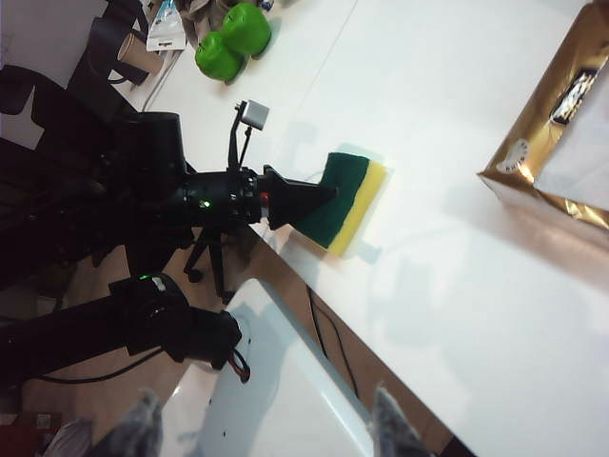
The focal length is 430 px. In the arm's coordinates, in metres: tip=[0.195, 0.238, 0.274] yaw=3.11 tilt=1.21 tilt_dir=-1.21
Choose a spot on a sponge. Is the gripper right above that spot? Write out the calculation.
Sponge: at (350, 200)
Spot straight below the gripper: (601, 443)
Offset right in the image ≈ -0.170 m
Offset up in the image ≈ 0.232 m
Image right, in the arm's axes = (cos(yaw), sin(yaw)) = (cos(3.11), sin(3.11)) = (-1.000, 0.032)
Image up, in the arm's axes = (-sin(yaw), cos(yaw)) = (-0.032, -1.000)
Move = offset right × image right + offset up × image up = -0.170 × (-1.000, 0.032) + 0.232 × (-0.032, -1.000) = (0.163, -0.237) m
Goal = tip + move = (0.195, 0.238) + (0.163, -0.237) = (0.358, 0.001) m
Length of the move = √(0.163² + (-0.237)²) = 0.288 m
Lined up (within 0.02 m)? 0.288 ≥ 0.02, so no
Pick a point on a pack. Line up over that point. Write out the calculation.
Pack: at (574, 96)
Spot straight below the gripper: (601, 443)
Offset right in the image ≈ 0.051 m (measured parallel to the ground, though from here the point appears left of the landing spot)
Offset up in the image ≈ 0.186 m
Image right, in the arm's axes = (cos(yaw), sin(yaw)) = (cos(3.11), sin(3.11)) = (-1.000, 0.032)
Image up, in the arm's axes = (-sin(yaw), cos(yaw)) = (-0.032, -1.000)
Move = offset right × image right + offset up × image up = 0.051 × (-1.000, 0.032) + 0.186 × (-0.032, -1.000) = (-0.057, -0.184) m
Goal = tip + move = (0.195, 0.238) + (-0.057, -0.184) = (0.138, 0.054) m
Length of the move = √((-0.057)² + (-0.184)²) = 0.193 m
Lined up before the move (within 0.02 m)? 0.193 ≥ 0.02, so no
